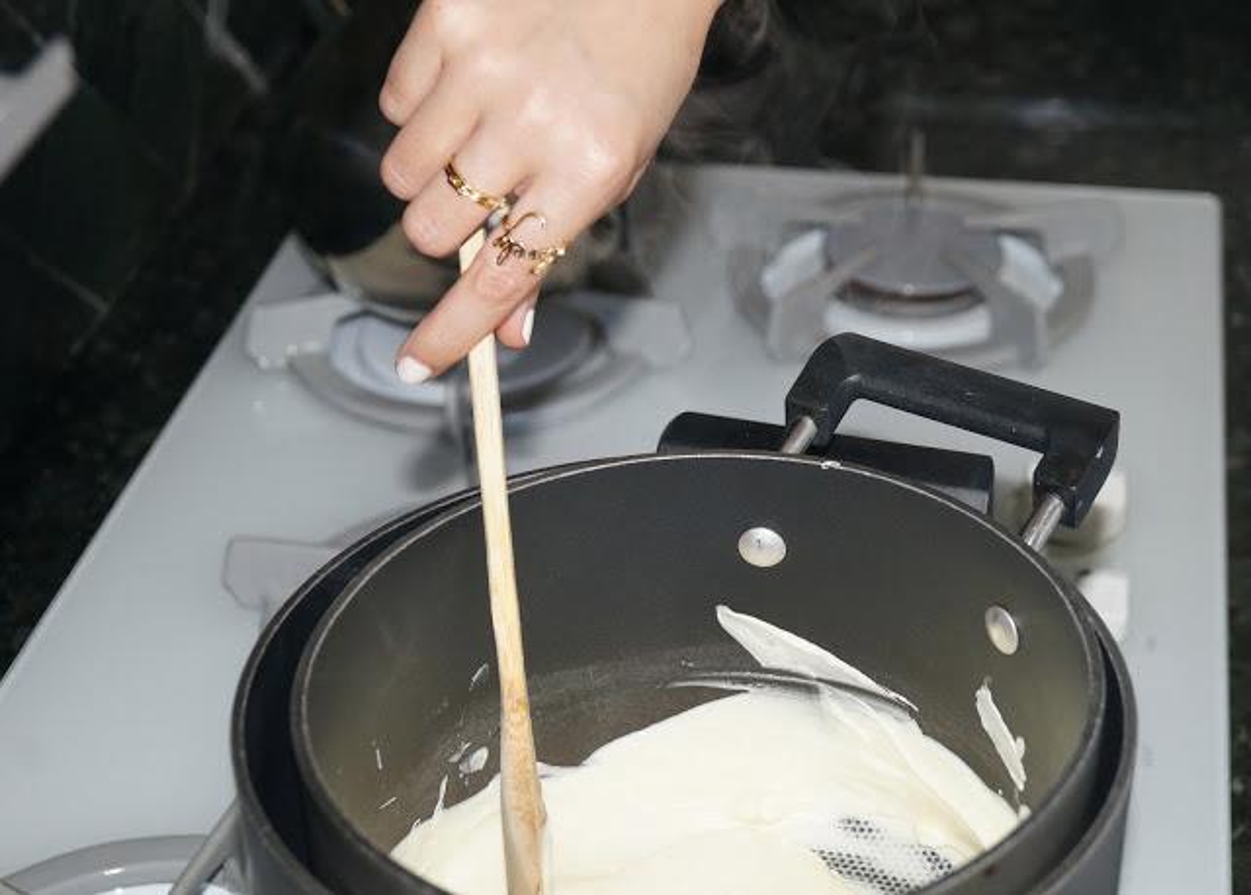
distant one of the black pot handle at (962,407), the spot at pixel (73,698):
spot at pixel (73,698)
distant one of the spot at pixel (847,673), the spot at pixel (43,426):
spot at pixel (43,426)
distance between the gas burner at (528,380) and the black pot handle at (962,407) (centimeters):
33
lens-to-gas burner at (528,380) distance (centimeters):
118
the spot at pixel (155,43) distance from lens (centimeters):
133
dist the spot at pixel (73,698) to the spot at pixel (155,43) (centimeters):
40
